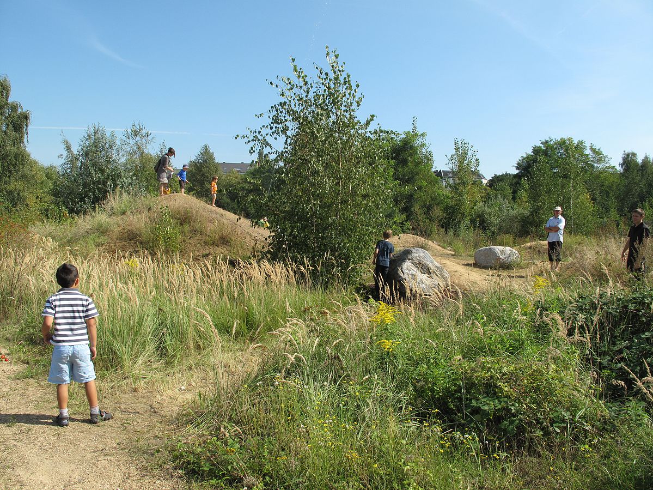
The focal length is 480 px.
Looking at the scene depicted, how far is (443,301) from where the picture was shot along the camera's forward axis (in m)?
6.18

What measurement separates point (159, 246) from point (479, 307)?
9.50 m

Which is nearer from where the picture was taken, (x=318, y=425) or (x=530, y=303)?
(x=318, y=425)

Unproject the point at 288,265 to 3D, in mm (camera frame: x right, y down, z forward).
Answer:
(-671, 360, 8516)

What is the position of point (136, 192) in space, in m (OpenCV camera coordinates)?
(-6.78, -1.89, 17.06)

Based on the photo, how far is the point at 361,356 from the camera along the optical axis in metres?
4.57

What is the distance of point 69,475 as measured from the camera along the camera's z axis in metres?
3.49

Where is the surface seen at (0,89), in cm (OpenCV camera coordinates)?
(-2209, -1053, 3238)

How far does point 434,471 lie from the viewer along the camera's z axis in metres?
3.28

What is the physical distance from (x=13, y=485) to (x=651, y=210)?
2787cm

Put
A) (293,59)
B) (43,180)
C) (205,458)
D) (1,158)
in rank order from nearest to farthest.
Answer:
1. (205,458)
2. (293,59)
3. (1,158)
4. (43,180)

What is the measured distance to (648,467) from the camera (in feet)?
10.0

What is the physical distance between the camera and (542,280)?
21.9ft

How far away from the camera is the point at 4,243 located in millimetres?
10359

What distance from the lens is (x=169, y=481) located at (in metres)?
3.44

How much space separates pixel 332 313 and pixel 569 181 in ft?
65.0

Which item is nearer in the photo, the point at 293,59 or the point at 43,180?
the point at 293,59

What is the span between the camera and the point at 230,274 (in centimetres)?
784

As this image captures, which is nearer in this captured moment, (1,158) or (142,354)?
(142,354)

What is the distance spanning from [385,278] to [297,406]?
6380 mm

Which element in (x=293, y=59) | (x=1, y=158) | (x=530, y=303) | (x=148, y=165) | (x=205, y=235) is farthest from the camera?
(x=1, y=158)

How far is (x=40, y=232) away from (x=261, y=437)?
11.8 metres

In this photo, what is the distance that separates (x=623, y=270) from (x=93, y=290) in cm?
947
